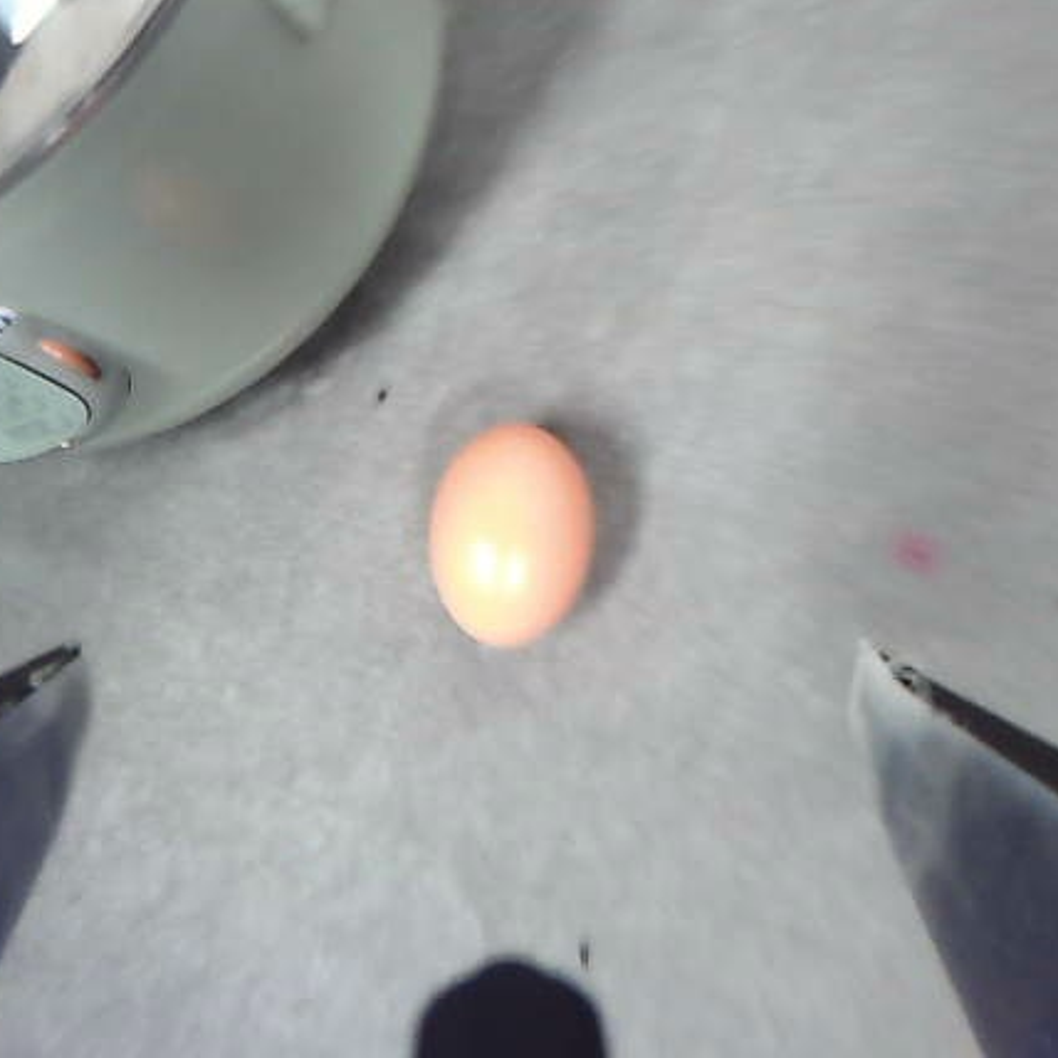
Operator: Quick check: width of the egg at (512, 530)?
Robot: 43mm
